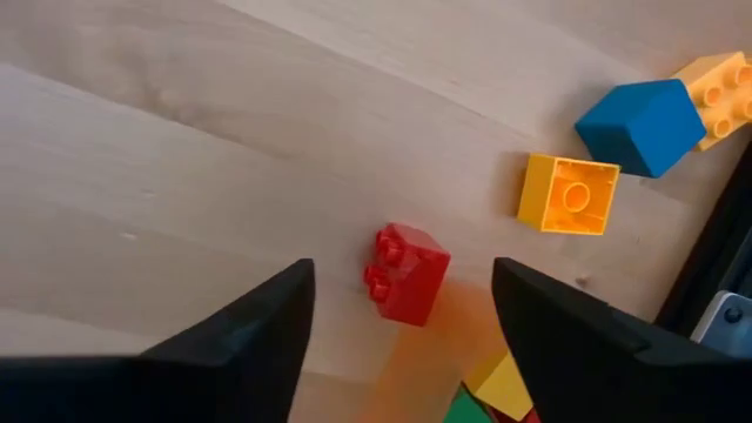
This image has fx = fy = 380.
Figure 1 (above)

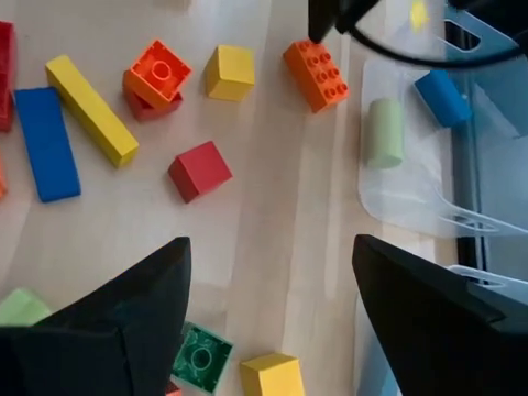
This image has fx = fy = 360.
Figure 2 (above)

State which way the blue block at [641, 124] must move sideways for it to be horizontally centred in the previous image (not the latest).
Left.
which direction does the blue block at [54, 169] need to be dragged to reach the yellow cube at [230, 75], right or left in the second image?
Right.
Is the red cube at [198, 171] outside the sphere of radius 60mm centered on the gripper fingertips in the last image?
Yes.
